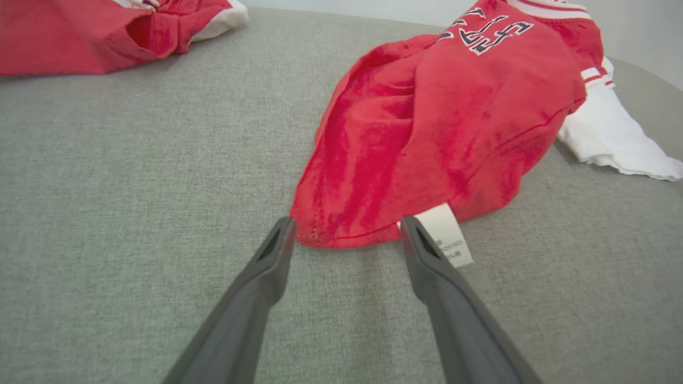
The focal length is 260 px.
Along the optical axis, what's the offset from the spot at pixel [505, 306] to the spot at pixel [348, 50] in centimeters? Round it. approx. 10 cm
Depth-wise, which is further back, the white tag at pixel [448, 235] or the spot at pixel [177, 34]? the spot at pixel [177, 34]
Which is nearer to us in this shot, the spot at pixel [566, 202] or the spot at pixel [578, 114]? the spot at pixel [566, 202]
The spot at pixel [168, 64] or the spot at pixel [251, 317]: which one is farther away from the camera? the spot at pixel [168, 64]
